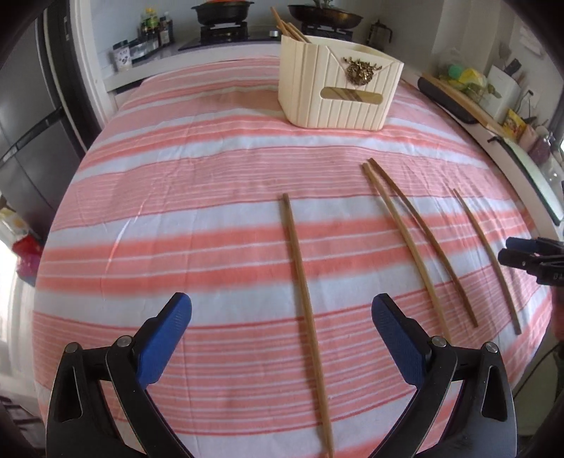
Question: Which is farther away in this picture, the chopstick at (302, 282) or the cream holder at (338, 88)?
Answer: The cream holder is more distant.

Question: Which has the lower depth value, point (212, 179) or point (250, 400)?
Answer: Point (250, 400) is nearer the lens.

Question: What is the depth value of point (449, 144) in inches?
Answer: I'd estimate 12.4 inches.

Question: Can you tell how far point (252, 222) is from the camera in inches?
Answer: It's roughly 7.4 inches from the lens.

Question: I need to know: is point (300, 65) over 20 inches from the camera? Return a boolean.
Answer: false

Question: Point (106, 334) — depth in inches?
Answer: It's 4.8 inches away.

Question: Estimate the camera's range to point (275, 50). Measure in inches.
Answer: It's 18.8 inches away.

